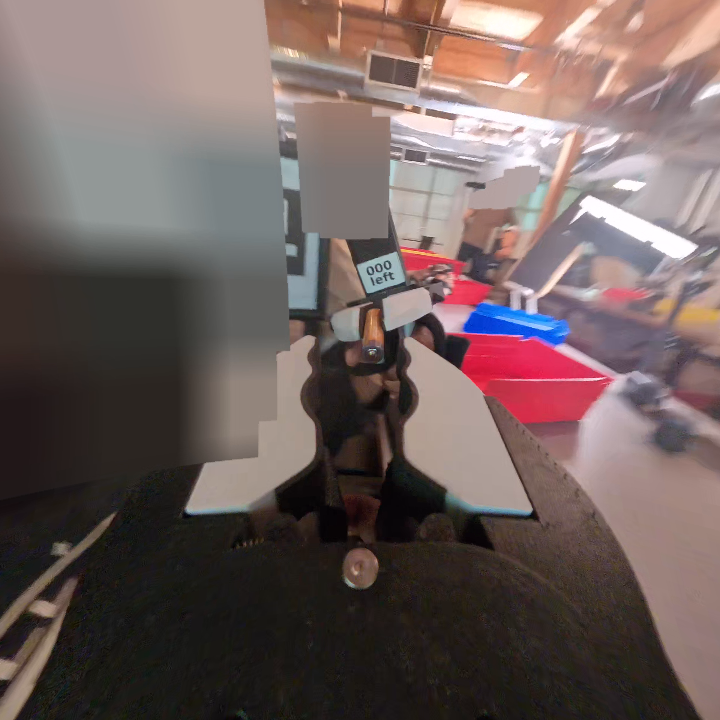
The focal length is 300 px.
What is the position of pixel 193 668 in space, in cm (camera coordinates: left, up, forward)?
(2.2, -4.1, 4.0)

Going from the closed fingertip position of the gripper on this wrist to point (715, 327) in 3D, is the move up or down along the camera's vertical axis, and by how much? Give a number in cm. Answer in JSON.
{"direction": "up", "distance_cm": 19.8}

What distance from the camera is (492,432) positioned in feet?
0.27

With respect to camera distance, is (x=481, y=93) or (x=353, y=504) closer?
(x=353, y=504)

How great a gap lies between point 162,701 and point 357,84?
520.9 centimetres

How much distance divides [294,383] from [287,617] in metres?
0.06

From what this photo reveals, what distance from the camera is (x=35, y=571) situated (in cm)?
14.8

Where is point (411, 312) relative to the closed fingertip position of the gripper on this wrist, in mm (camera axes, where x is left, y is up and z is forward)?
(-29, 18, 24)

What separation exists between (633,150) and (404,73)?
128.13 inches

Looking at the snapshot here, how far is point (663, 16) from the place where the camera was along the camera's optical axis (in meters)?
3.17

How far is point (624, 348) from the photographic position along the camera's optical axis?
256.0 cm

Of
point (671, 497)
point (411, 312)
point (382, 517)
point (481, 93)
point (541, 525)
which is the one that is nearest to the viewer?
point (541, 525)

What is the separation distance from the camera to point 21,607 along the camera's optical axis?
139 mm

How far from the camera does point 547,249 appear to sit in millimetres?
1243

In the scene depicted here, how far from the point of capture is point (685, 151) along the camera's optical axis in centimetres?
398.4

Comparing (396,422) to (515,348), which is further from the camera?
(515,348)

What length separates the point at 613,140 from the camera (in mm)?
4070

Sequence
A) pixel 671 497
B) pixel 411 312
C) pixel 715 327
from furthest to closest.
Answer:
pixel 715 327 → pixel 671 497 → pixel 411 312

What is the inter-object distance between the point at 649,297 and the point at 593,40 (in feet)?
11.92

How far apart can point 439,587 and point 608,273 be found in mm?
3327

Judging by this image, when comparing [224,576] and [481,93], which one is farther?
[481,93]

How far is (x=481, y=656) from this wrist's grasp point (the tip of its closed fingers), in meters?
0.12

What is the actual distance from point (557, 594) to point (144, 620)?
6.2cm

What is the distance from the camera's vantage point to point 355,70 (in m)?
3.71

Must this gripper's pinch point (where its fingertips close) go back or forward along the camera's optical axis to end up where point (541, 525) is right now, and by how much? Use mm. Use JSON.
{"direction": "back", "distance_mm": 85}

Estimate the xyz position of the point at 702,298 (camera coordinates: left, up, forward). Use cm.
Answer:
(-288.1, 51.8, 253.8)

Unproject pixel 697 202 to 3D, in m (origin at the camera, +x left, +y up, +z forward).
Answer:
(-4.922, 2.298, 4.403)
